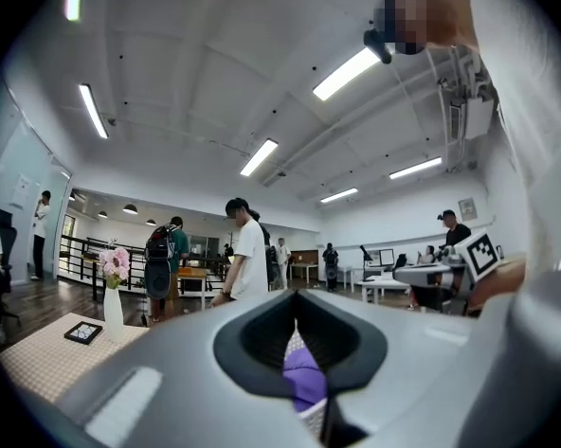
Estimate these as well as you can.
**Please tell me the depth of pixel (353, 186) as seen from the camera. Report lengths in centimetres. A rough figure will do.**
414 centimetres

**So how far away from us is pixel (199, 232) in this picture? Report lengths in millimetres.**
5368 millimetres

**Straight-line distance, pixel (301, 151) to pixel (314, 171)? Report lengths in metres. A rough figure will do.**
1.02 metres

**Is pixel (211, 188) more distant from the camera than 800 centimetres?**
no

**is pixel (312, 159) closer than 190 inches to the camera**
yes

